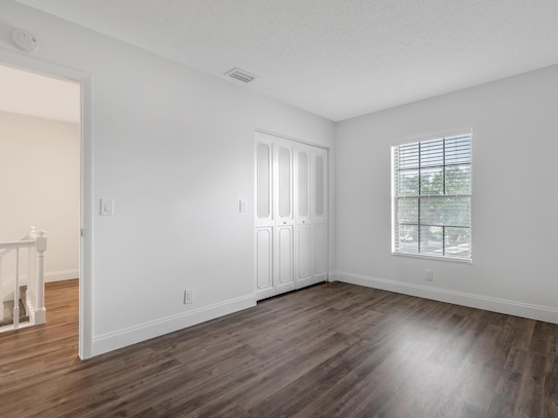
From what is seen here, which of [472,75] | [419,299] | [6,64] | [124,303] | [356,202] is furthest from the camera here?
[356,202]

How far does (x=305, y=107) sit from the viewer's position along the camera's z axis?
14.1 feet

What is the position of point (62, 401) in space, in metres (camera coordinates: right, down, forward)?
(-1.36, 1.20, 1.86)

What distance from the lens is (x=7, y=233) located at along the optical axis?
472 centimetres

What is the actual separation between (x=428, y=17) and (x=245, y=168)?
2.29 metres

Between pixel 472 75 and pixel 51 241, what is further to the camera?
pixel 51 241

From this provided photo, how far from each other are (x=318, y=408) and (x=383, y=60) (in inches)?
120

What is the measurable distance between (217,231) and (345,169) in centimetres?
254

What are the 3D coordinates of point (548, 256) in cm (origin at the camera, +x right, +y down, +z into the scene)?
(285, 50, 309)

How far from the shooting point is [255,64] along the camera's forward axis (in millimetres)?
3029

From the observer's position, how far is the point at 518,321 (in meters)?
3.12

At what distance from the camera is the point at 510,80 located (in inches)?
130

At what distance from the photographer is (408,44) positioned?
2638mm

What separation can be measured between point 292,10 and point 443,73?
6.49 feet

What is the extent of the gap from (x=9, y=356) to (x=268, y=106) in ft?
11.9

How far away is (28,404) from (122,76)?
2518 mm

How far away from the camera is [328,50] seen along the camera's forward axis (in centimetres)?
276

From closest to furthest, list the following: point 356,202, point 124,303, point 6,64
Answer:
point 6,64 → point 124,303 → point 356,202

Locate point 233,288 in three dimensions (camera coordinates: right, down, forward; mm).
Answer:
(-532, 934, 3486)

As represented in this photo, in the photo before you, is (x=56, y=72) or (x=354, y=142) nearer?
(x=56, y=72)

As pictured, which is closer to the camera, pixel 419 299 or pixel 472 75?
pixel 472 75

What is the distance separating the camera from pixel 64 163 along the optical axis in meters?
5.23

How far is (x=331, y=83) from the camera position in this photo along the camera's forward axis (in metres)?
3.48
